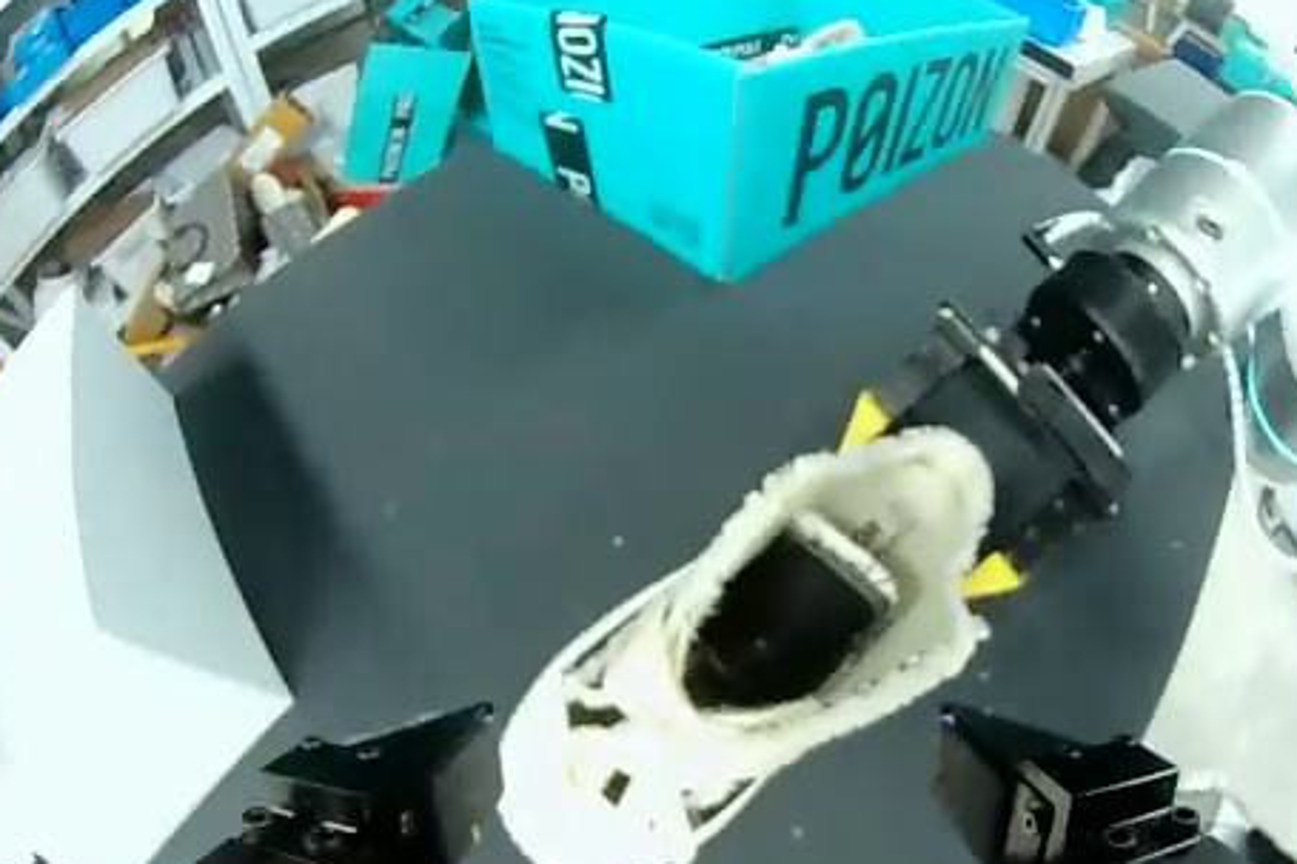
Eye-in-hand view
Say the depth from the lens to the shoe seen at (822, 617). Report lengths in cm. It's roughly 21.1 centimetres from the lens.
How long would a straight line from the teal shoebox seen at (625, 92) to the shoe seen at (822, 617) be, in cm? It comes to 30.7 centimetres.
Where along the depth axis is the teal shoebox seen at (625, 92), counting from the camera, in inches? Estimated at 11.4 inches.
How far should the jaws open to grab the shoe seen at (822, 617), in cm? Something like 7.2 centimetres.
